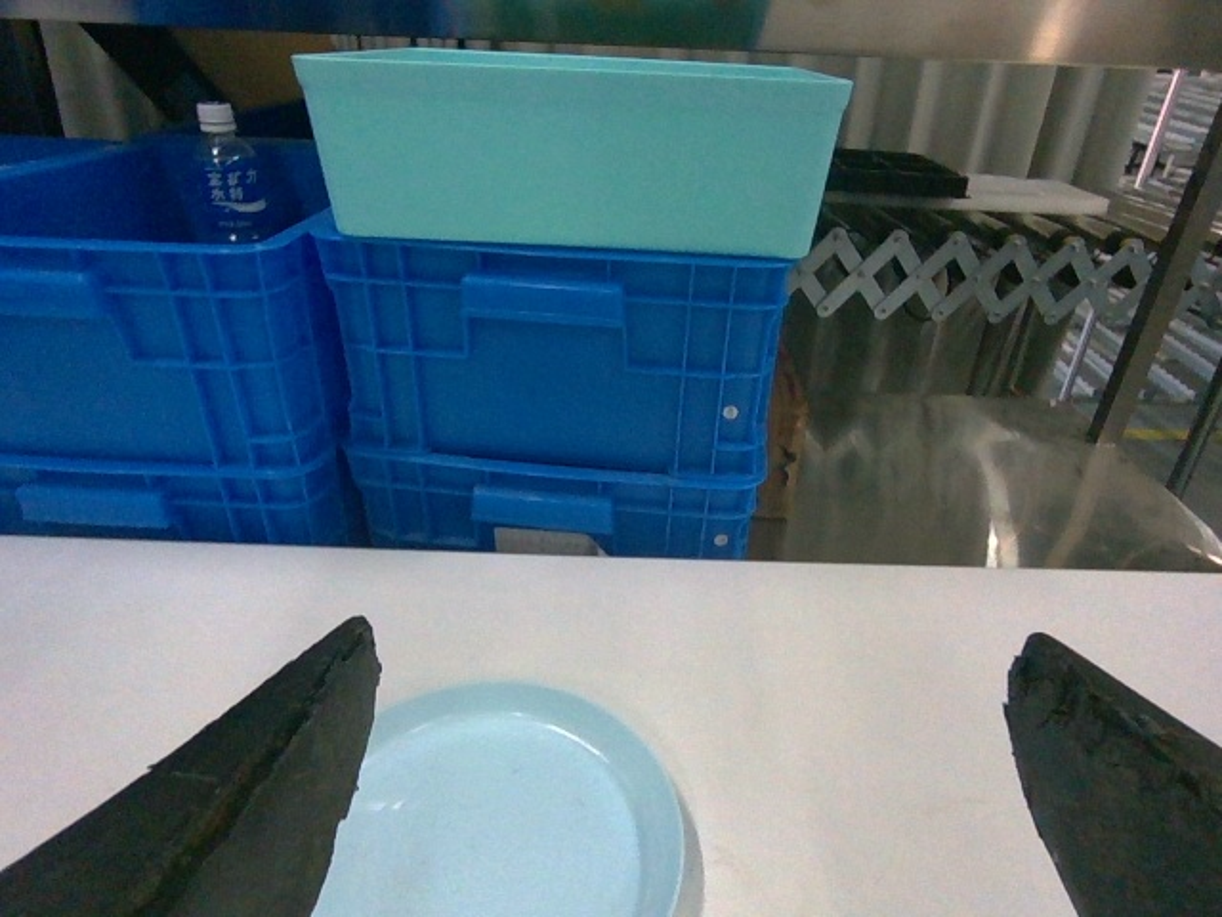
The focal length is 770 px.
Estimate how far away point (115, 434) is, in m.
0.525
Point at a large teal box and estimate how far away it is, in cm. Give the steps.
Pixel: (443, 144)
Edge pixels: (317, 139), (827, 163)
Apparent span = sqrt((827 - 317)^2 + (163 - 139)^2) = 511 px
Actual span: about 29.9 cm
Depth = focal length * actual span / apparent span = 770 * 29.9 / 511 = 45.1 cm
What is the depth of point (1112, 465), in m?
1.287
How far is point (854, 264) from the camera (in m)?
1.415
